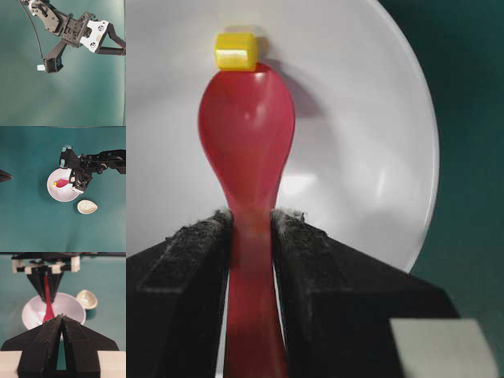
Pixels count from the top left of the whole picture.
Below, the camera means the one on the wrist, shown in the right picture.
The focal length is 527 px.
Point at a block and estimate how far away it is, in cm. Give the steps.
Position in the image: (236, 50)
Edge pixels: (214, 51), (259, 51)
Apparent size = 259 - 214 = 45 px
True size ≈ 1.7 cm
Distance = focal length × true size / apparent size = 527 × 1.7 / 45 = 19.9 cm
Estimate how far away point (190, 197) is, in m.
0.240
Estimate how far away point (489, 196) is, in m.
0.231
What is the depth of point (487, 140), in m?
0.228
